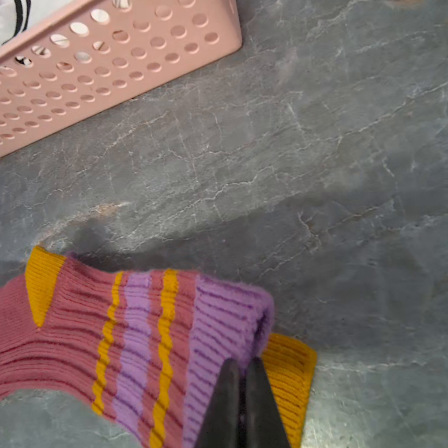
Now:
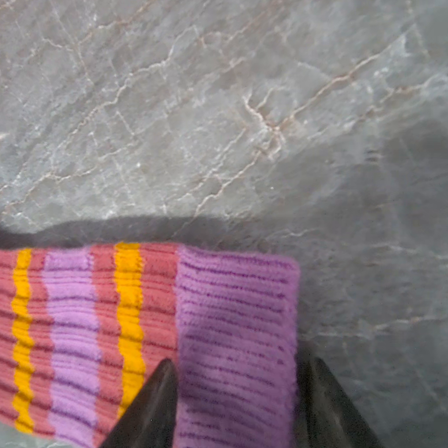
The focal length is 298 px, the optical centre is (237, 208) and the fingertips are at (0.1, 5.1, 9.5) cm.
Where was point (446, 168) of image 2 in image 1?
[412, 276]
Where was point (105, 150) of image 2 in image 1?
[201, 227]
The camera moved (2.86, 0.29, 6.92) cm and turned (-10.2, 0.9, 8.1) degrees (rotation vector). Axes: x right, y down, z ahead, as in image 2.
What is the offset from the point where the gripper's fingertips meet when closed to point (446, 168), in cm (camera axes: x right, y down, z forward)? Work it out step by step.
In image 1: (412, 276)
Lens distortion: small
Corrected for the turn = (412, 276) rotated by (10.2, -0.9, -8.1) degrees = (407, 197)
Disparity in x = 407 - 446 = -39 px
Pixels from centre = 407 - 237 = 170 px
Depth = (focal length · move right - pixels from centre · move ahead) / disparity = (298 · 2.86 - 170 · 6.92) / (-39) = (852.28 - 1176.4) / (-39) = -324.12 / (-39) = 8.3 cm
Right of the camera = (x - centre x) · depth / focal length = (446 - 237) · 8.3 / 298 = 5.8 cm
Down from the camera = (y - centre y) · depth / focal length = (168 - 208) · 8.3 / 298 = -1.1 cm
From the fingertips = (right, down, depth) - fingertips = (5.8, -1.1, 8.3) - (0.1, 5.1, 9.5) = (5.7, -6.2, -1.2) cm
Between the fingers? no
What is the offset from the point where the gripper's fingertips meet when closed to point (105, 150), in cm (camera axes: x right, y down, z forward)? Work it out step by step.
In image 1: (201, 227)
Lens distortion: small
Corrected for the turn = (201, 227) rotated by (10.2, -0.9, -8.1) degrees = (195, 179)
Disparity in x = 195 - 105 = 90 px
Pixels from centre = 195 - 237 = -42 px
Depth = (focal length · move right - pixels from centre · move ahead) / disparity = (298 · 2.86 - (-42) · 6.92) / 90 = (852.28 - (-290.64)) / 90 = 1142.92 / 90 = 12.7 cm
Right of the camera ≈ -5.7 cm
Down from the camera ≈ -2.3 cm
From the fingertips = (right, down, depth) - fingertips = (-5.7, -2.3, 12.7) - (0.1, 5.1, 9.5) = (-5.8, -7.4, 3.2) cm
Between the fingers? no
